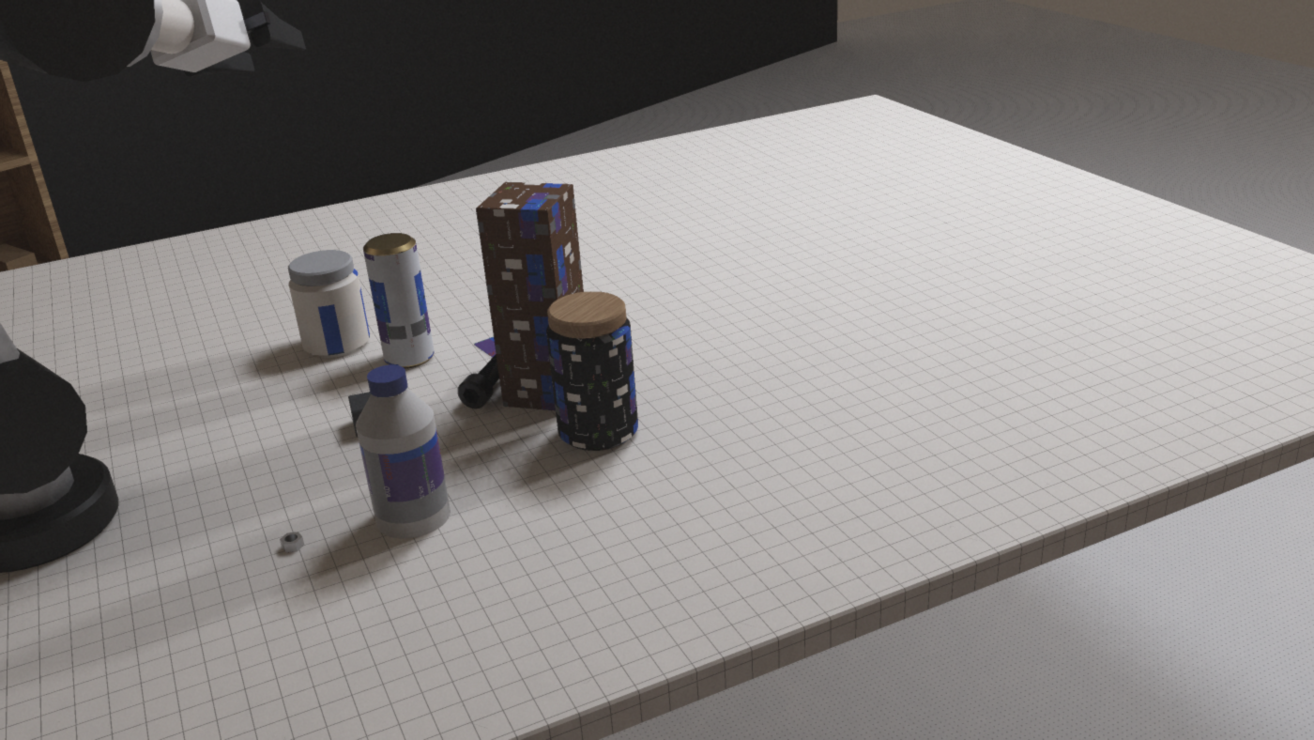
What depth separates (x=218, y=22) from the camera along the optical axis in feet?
3.098

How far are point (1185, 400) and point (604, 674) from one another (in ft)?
2.020

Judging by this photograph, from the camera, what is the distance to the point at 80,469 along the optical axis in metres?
1.037

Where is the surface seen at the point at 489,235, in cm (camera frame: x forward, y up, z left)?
(107.4, 12.1, 15.1)

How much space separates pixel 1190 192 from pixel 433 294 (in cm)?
320.0

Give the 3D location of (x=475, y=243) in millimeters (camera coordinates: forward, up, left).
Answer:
(1549, 164, 236)

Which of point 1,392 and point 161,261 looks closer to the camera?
point 1,392

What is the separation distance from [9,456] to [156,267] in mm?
658

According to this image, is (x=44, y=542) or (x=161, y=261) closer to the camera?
(x=44, y=542)

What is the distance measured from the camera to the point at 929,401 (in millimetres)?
1119

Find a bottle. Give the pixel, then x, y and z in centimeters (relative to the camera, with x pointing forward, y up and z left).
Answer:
(402,457), at (94.0, -6.9, 20.1)

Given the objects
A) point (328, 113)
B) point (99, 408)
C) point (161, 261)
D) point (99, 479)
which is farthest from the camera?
point (328, 113)

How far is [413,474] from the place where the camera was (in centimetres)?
95.0

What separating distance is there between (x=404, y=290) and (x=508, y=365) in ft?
0.498

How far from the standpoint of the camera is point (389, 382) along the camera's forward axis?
92.7 centimetres

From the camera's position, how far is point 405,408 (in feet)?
3.076

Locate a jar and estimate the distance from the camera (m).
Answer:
[592,370], 1.032 m

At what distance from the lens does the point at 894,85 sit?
5.220 m

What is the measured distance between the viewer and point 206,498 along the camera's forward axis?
104.8 centimetres
